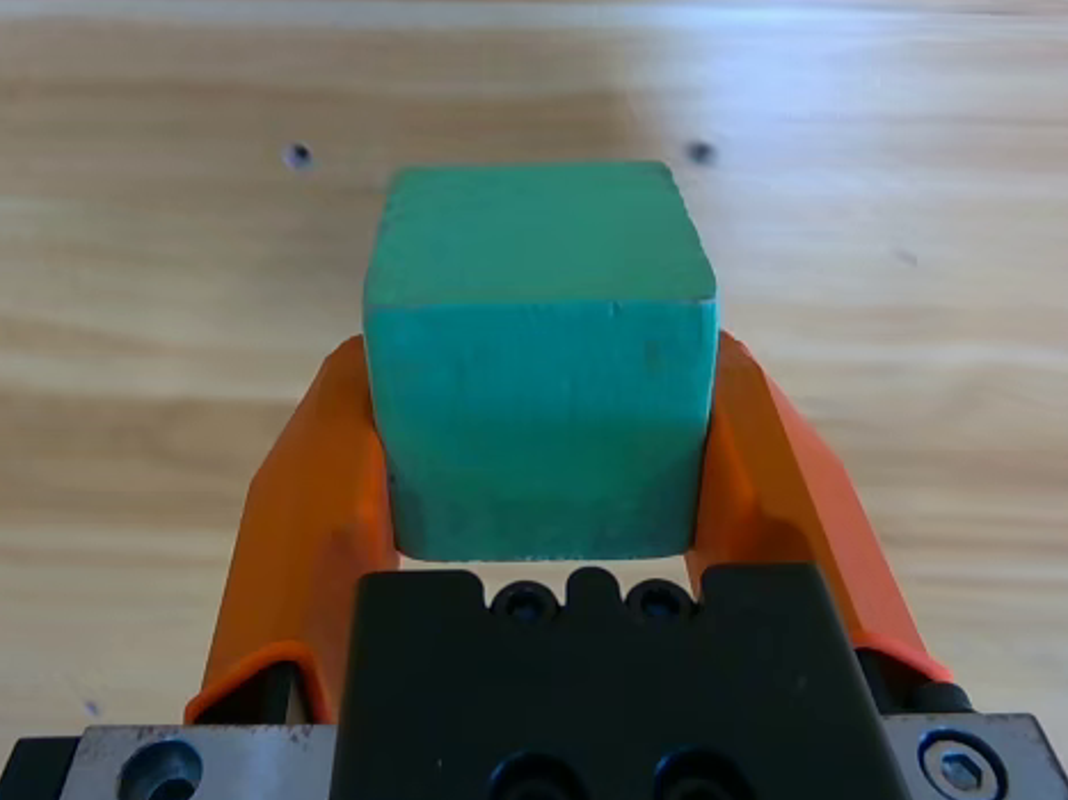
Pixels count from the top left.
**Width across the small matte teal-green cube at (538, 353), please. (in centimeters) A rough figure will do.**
4 centimeters

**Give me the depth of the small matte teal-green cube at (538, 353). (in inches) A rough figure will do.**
4 inches

